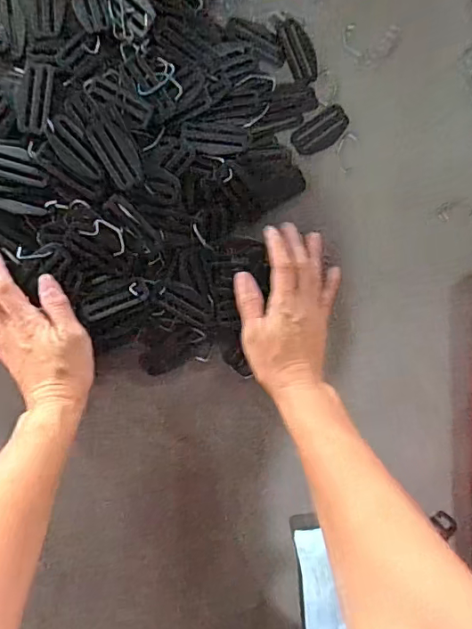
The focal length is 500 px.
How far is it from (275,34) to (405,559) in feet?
1.453

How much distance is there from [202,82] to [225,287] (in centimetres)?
18.2

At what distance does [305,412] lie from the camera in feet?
1.244

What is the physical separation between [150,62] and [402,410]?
393 millimetres

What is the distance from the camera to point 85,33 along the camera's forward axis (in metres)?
0.441

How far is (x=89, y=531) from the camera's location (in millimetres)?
466

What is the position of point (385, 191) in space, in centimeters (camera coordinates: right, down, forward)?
(14.7, -12.1, 49.7)

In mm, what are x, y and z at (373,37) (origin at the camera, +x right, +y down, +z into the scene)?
(133, -266, 485)

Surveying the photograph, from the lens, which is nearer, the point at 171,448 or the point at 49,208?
the point at 49,208

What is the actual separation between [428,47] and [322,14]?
0.110 meters

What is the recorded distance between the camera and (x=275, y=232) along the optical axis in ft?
1.503

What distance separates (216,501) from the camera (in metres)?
0.491

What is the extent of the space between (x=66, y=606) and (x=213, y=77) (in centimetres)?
49.5

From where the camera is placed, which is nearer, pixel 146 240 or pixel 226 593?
pixel 146 240

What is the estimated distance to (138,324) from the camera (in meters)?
0.457

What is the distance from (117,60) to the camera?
0.437 metres

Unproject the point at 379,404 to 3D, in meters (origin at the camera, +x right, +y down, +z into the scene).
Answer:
(0.138, 0.087, 0.482)

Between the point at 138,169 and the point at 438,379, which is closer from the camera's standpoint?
the point at 138,169

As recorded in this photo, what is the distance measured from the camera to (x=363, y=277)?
492 mm

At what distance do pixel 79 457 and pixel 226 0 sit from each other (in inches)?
17.12

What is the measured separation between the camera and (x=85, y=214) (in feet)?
1.388
